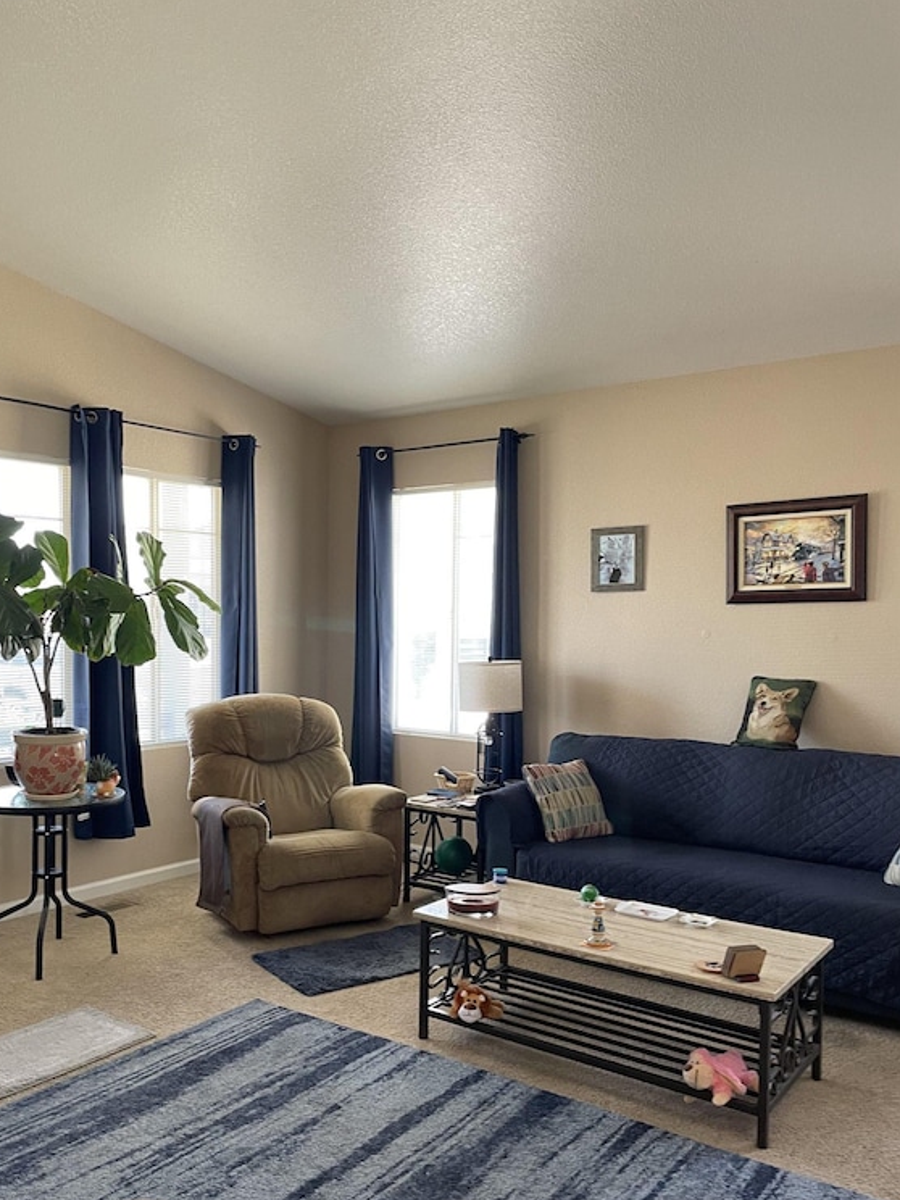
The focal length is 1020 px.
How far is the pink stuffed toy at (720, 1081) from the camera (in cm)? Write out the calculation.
Endpoints: (682, 1076), (758, 1076)
Actual span ≈ 21.9 cm
Span in the image = 758 − 682 = 76 px
Distance from the camera = focal length × actual span ÷ span in the image = 1020 × 21.9 ÷ 76 = 293.9 cm
